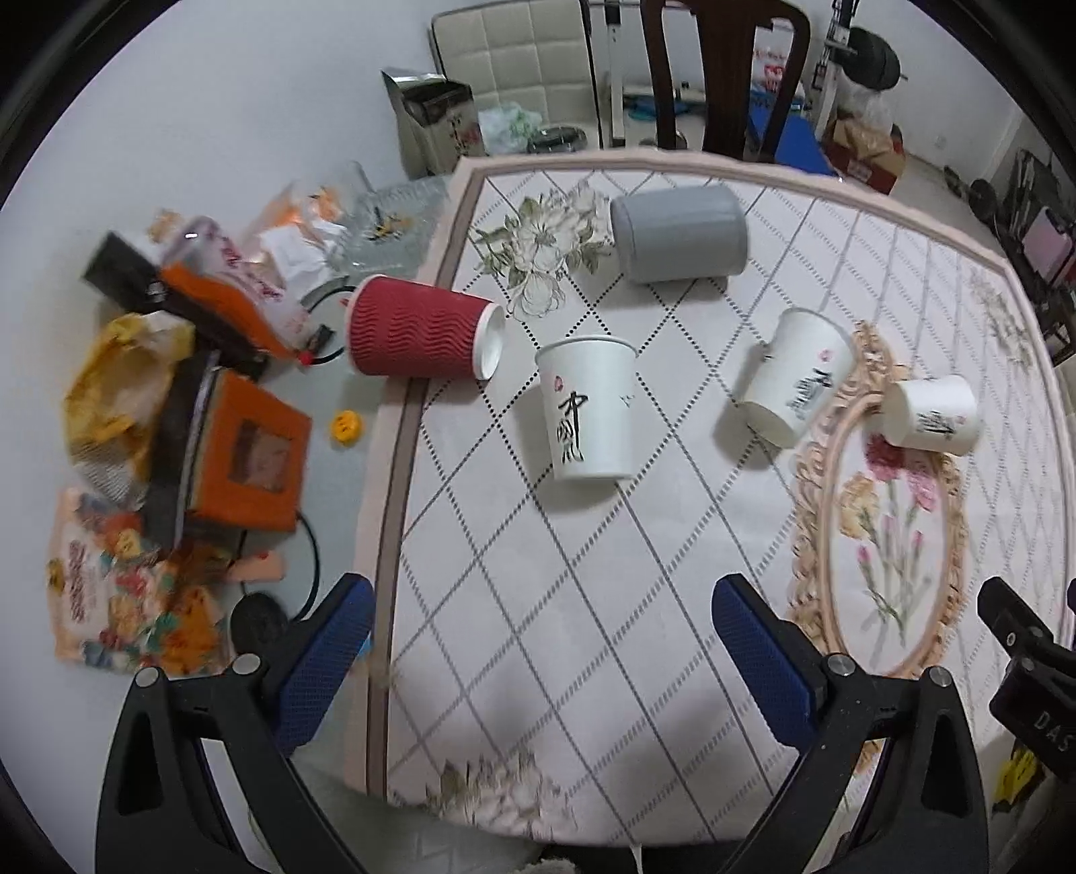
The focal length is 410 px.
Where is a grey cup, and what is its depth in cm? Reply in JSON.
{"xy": [679, 231], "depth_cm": 27.2}
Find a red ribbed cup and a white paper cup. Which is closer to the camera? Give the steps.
Red ribbed cup: at (419, 335), depth ≈ 28.5 cm
White paper cup: at (589, 410), depth ≈ 25.6 cm
Compare the depths: 25.6 < 28.5
Closer to the camera: white paper cup
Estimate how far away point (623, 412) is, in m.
0.261
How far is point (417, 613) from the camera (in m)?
0.297
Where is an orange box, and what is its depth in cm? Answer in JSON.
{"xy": [239, 454], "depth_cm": 26.9}
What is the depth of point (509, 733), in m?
0.261
